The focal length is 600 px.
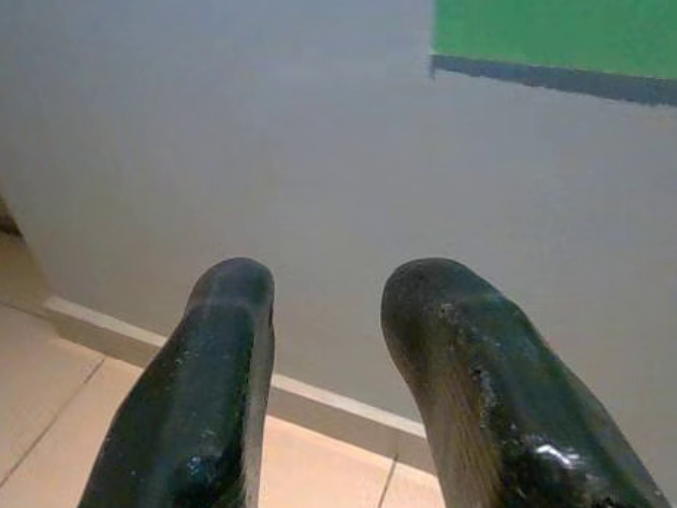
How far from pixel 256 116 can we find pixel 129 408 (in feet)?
1.65

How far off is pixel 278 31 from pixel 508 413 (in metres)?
0.46

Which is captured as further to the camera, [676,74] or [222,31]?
[222,31]

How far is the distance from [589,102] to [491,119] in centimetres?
6.8

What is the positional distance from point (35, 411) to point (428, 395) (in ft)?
3.17

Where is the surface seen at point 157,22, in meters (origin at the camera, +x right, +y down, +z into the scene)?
(-0.161, -0.205, 0.511)

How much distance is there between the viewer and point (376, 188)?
547 millimetres

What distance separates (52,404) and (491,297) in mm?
970

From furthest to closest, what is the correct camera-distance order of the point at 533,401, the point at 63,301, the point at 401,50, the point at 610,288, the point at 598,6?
1. the point at 63,301
2. the point at 610,288
3. the point at 401,50
4. the point at 598,6
5. the point at 533,401

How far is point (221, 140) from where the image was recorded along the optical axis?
580 millimetres

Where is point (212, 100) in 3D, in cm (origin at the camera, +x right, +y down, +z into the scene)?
(-11.9, -14.4, 54.9)

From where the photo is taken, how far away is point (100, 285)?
860 millimetres

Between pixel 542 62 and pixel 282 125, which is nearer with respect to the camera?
pixel 542 62

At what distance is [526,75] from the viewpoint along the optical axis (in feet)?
1.39

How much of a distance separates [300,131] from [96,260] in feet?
1.43

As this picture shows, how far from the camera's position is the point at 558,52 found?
1.324ft

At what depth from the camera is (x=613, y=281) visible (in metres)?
0.52

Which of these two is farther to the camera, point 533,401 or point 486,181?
point 486,181

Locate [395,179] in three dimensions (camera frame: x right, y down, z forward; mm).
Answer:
(49, -66, 531)

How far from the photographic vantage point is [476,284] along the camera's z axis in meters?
0.09

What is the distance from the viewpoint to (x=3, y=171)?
770mm

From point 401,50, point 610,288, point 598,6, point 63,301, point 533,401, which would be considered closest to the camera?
point 533,401

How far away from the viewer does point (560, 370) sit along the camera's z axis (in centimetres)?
6.9
